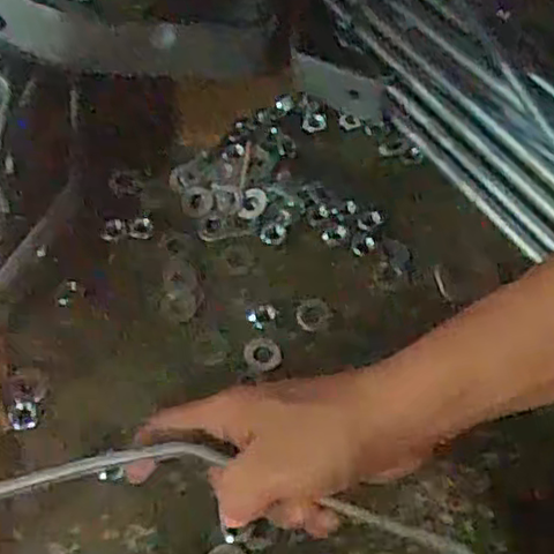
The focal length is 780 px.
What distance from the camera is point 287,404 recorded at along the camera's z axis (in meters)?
0.39

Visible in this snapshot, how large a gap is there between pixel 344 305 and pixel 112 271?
0.551 ft

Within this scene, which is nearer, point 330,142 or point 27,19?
point 27,19

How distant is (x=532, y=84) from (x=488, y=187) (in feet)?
0.30

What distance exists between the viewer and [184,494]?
481 mm

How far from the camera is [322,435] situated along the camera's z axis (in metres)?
0.38

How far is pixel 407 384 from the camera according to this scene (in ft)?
1.24

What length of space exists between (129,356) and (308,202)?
180 millimetres

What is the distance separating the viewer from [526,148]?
0.60m

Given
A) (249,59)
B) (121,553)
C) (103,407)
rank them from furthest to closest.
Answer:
(249,59), (103,407), (121,553)

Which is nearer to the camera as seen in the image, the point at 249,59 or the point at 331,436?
the point at 331,436

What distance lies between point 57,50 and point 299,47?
19.3 centimetres

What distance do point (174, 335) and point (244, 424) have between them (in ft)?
0.51

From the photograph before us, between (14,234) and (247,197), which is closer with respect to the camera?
(14,234)

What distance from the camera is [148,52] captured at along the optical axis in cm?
58.5

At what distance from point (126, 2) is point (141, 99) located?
0.09m

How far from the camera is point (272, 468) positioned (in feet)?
1.25

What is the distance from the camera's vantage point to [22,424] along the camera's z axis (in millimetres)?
493

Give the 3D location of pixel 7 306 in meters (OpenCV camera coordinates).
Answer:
(-0.178, 0.019, 0.508)

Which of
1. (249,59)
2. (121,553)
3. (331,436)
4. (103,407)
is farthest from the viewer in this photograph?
(249,59)

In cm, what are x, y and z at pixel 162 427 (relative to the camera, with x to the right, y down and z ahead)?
(-6.3, 8.2, 42.4)

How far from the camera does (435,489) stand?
19.98 inches

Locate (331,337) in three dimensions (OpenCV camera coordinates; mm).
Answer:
(38, 43, 552)
